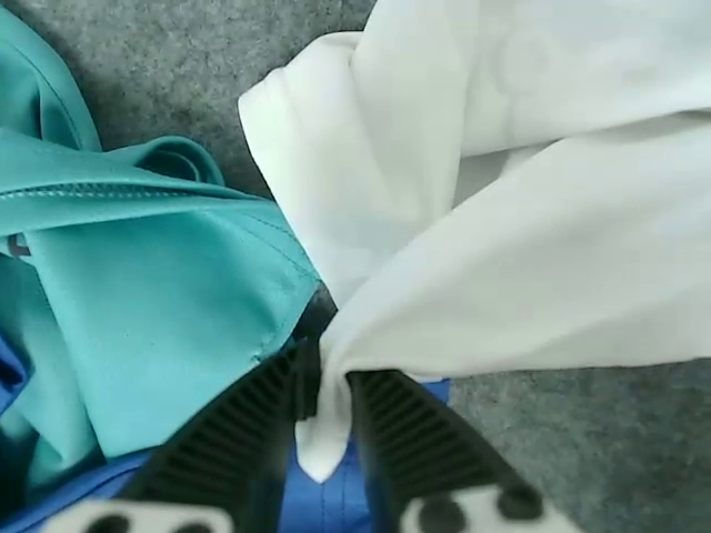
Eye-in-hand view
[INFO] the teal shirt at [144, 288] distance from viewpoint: 151 mm
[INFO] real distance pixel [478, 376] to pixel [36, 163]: 160 mm
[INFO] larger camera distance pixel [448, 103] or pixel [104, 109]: pixel [104, 109]
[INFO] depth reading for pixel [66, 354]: 148 mm
